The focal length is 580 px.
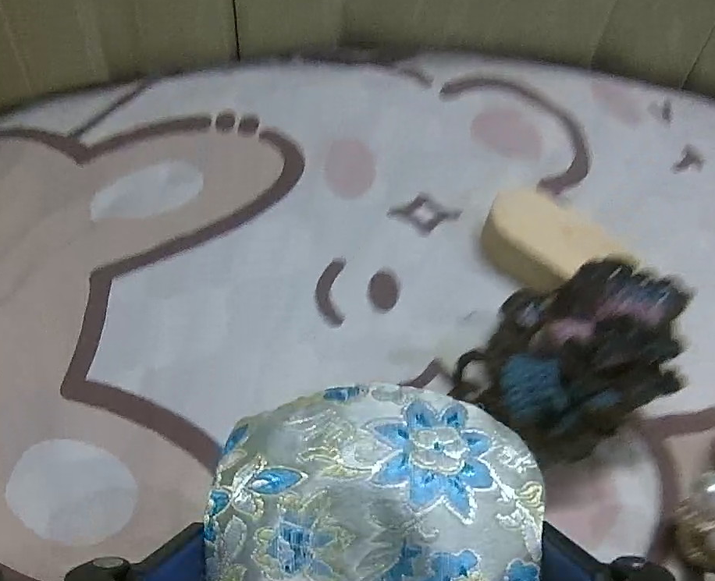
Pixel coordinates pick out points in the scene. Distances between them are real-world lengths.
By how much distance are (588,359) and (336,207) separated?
159mm

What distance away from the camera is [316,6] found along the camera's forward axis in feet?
1.160

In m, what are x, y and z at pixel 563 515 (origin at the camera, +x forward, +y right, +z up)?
(0.213, 0.084, -0.089)

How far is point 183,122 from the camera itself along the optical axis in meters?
0.339

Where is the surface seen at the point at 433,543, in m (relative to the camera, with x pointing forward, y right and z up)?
(0.110, 0.016, -0.052)

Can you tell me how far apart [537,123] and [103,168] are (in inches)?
10.59

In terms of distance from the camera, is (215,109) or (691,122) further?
(691,122)

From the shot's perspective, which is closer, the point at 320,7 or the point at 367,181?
the point at 367,181

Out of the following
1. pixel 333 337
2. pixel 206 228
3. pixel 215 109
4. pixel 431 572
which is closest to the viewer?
pixel 431 572

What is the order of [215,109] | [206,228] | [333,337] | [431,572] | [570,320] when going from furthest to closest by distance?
[215,109] → [206,228] → [333,337] → [570,320] → [431,572]

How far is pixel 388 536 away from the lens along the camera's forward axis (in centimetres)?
11.1

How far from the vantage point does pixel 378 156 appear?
328mm

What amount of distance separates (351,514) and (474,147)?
0.887ft

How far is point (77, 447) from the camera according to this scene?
224 millimetres

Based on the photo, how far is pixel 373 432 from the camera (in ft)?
0.415

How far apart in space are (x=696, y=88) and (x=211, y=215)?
39.8 centimetres

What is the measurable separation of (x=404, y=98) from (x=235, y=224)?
141mm

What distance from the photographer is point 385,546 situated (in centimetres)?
11.0

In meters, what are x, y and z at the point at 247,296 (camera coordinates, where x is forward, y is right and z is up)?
(0.270, -0.051, -0.002)

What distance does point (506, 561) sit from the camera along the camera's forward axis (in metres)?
0.111

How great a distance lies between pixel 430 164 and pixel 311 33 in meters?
0.135

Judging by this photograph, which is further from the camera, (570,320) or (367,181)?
(367,181)

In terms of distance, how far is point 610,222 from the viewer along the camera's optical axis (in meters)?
0.314
